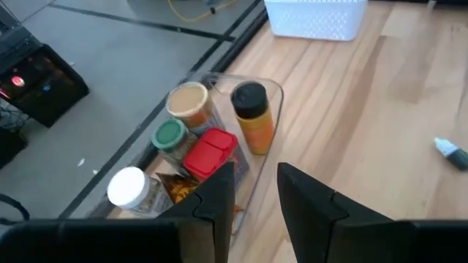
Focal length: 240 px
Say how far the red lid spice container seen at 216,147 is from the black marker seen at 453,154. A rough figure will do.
29 centimeters
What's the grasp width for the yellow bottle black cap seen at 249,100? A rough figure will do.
4 centimeters
